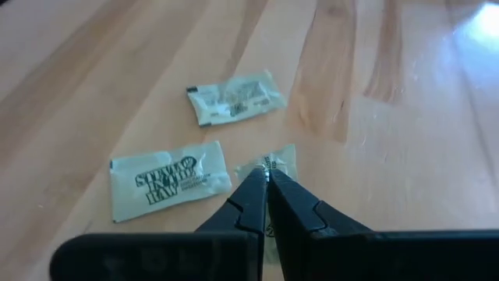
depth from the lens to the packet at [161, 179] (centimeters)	13.7
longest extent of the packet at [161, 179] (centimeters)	6.1
